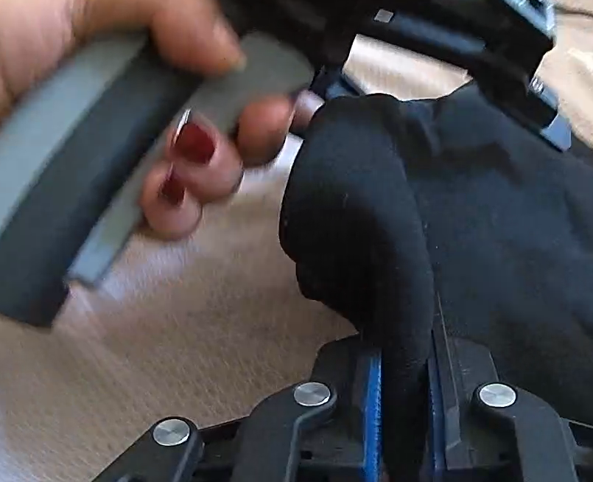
### Camera-to-point at <513, 313> range?
13.6 centimeters

### Camera-to-point at <125, 444> range?
14.2 centimeters

### Camera-to-point at <507, 248> range?
15.6 centimeters

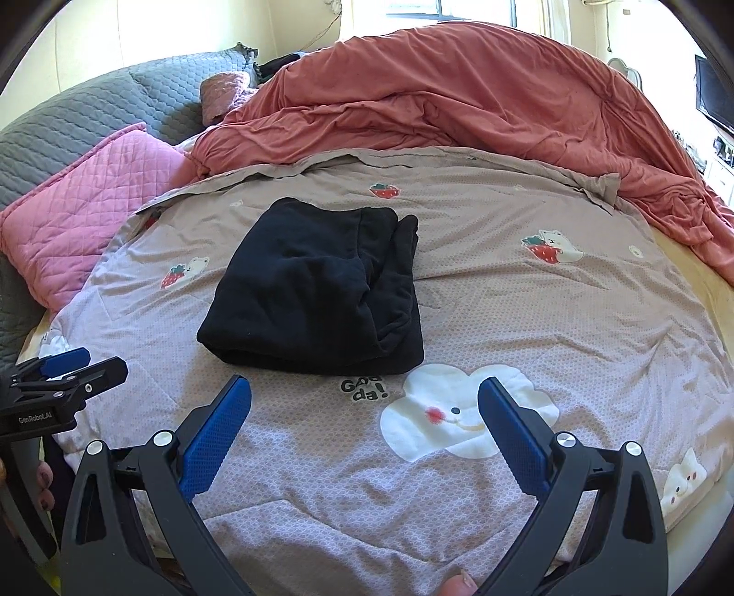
### Camera-to-point at <347, 188> range?
50.0 centimeters

### Camera-to-point at <381, 253> range?
29.5 centimeters

### Camera-to-point at <339, 82> range?
54.9 centimeters

